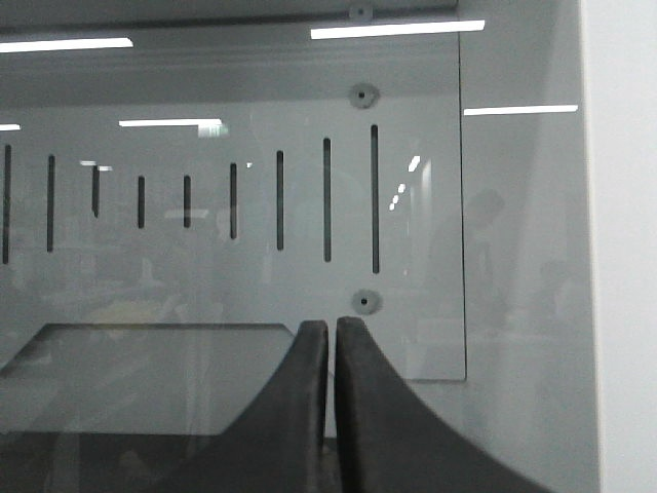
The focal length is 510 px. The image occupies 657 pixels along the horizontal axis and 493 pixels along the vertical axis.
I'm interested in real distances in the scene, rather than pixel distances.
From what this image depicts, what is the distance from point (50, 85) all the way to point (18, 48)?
10.9cm

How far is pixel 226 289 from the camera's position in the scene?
105.3 cm

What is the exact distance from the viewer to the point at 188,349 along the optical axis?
3.531 feet

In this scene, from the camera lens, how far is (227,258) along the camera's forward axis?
1054mm

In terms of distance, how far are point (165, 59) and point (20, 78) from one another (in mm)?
324

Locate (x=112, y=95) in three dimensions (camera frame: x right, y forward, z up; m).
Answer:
(-0.475, 1.107, 0.286)

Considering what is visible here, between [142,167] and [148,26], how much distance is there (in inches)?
12.40

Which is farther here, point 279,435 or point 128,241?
point 128,241

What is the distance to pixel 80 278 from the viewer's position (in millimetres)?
1070

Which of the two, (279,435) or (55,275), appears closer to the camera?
(279,435)

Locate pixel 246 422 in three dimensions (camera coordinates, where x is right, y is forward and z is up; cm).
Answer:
(-1.3, 7.8, -3.0)

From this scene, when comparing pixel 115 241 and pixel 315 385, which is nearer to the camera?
pixel 315 385

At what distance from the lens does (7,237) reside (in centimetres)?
108.3

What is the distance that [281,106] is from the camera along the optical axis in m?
1.082

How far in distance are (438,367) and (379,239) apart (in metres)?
0.283

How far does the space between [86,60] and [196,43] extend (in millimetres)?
243

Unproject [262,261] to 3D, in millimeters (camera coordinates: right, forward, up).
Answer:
(-145, 1049, -69)

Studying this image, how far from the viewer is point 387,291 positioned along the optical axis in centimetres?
103.5

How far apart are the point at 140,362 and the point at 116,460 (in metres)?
0.247

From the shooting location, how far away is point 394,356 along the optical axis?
1.031m

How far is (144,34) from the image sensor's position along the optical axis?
111.8 centimetres
